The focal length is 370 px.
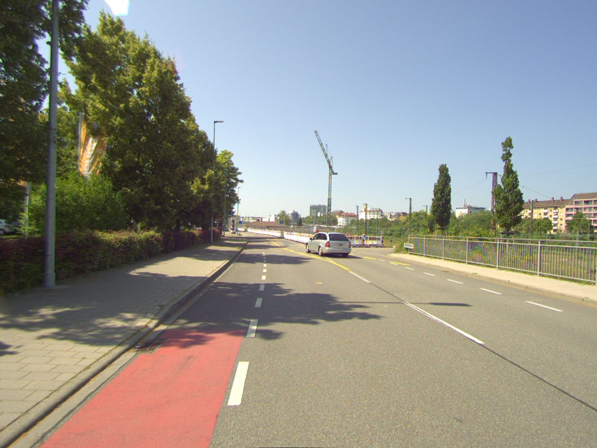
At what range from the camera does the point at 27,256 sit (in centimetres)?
706

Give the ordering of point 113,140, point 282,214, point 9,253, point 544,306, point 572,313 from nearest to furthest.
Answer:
1. point 9,253
2. point 572,313
3. point 544,306
4. point 113,140
5. point 282,214

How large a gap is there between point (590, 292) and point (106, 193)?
52.8 ft

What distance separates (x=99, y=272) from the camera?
9383mm

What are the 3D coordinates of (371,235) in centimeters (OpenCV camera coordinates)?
(745, 112, 3797)

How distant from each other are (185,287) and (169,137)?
1202 cm

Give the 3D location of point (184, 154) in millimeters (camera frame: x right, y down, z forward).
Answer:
(-5997, -3473, 19188)

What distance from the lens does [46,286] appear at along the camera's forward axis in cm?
731

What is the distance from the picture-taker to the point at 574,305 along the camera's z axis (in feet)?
27.3

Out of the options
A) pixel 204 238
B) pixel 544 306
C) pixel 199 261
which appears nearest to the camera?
pixel 544 306

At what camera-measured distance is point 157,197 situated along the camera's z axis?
61.7 ft

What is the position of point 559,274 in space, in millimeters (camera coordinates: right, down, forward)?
(9295, 1742, 13188)

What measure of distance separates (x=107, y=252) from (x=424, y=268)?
1188 cm

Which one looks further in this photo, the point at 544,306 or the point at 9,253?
the point at 544,306

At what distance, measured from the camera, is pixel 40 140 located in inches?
293

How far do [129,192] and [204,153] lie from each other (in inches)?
611

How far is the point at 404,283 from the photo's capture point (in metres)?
10.6

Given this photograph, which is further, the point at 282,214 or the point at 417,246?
the point at 282,214

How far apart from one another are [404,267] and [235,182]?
164ft

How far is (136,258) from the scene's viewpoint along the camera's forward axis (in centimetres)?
1319

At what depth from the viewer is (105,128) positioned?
50.4 ft

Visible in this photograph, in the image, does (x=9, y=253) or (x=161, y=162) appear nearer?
(x=9, y=253)

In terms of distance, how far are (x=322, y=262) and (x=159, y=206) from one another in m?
8.69
